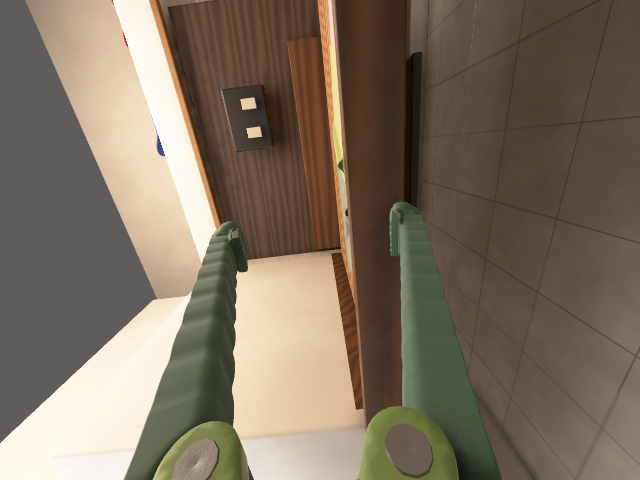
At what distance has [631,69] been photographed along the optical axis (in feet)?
1.90

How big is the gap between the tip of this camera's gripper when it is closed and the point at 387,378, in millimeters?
270

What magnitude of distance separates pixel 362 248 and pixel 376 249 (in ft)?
0.05

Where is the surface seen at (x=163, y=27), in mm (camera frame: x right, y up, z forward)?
(-604, 820, 906)

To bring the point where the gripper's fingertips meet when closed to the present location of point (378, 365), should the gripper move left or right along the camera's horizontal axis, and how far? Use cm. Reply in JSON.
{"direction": "right", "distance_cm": 8.9}

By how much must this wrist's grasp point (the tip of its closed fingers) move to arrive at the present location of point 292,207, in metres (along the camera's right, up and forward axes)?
(-0.142, 0.163, 1.007)

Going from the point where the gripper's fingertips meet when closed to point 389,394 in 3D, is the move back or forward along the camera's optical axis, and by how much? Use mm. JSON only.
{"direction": "forward", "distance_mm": 133}

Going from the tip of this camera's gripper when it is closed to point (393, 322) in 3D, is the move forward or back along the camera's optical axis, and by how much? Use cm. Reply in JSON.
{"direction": "forward", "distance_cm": 8.1}

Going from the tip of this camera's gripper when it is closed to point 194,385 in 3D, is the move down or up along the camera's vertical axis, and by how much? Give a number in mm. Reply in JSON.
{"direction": "down", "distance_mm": 54}

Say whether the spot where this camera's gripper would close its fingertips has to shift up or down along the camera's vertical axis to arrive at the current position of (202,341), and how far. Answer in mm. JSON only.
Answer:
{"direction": "down", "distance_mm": 48}

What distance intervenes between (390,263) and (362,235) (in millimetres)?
50

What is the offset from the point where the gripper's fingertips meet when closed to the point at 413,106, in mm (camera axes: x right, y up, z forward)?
(103, 134, 18)

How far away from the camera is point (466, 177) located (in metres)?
1.27

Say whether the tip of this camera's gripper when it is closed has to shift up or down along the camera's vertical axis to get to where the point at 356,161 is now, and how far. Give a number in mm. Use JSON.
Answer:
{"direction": "up", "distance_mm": 72}

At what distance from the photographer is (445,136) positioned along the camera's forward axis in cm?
142.9

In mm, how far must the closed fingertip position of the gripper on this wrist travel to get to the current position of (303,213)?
1032

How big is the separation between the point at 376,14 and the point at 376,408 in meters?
0.50

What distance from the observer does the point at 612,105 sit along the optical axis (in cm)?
62.4

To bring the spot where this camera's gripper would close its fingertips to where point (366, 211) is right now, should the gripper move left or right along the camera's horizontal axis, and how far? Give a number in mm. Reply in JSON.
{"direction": "right", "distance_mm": 55}

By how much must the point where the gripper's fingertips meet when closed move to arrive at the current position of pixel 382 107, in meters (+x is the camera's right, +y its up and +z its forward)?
(0.063, 0.117, -0.010)
